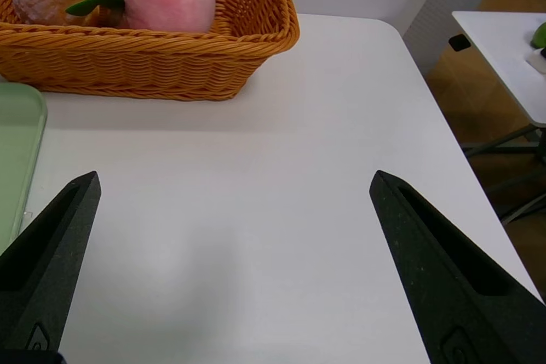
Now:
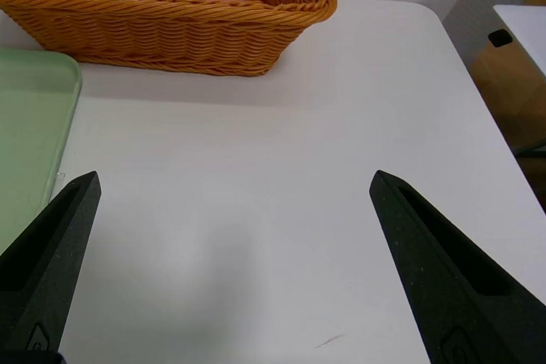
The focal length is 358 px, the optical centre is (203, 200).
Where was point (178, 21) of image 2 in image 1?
[142, 53]
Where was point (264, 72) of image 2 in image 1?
[232, 96]
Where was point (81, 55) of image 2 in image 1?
[45, 85]
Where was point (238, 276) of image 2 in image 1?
[212, 312]
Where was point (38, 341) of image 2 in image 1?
on the gripper
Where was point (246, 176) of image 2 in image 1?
[218, 206]
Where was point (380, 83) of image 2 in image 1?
[346, 102]
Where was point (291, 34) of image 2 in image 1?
[257, 63]
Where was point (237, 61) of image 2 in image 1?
[204, 87]
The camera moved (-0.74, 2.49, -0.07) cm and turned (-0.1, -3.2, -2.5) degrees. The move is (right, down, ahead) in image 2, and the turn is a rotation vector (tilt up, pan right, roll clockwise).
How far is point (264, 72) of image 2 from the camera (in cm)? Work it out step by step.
In image 1: (232, 96)
Lens distortion: small
Corrected for the turn = (232, 96) rotated by (0.1, 3.2, 2.5) degrees = (257, 96)
Disparity in y = 96 − 72 = 24 px
Pixels from centre = 96 − 200 = -104 px
Depth = (focal length × move down − pixels from centre × move ahead) ÷ disparity = (358 × 2.49 − (-104) × (-0.07)) ÷ 24 = (891.42 − 7.28) ÷ 24 = 884.14 ÷ 24 = 36.8 cm
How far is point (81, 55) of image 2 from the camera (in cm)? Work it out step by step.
In image 1: (45, 85)
Lens distortion: small
Corrected for the turn = (45, 85) rotated by (0.1, 3.2, 2.5) degrees = (73, 81)
Disparity in y = 81 − 55 = 26 px
Pixels from centre = 81 − 200 = -119 px
Depth = (focal length × move down − pixels from centre × move ahead) ÷ disparity = (358 × 2.49 − (-119) × (-0.07)) ÷ 26 = (891.42 − 8.33) ÷ 26 = 883.09 ÷ 26 = 34.0 cm
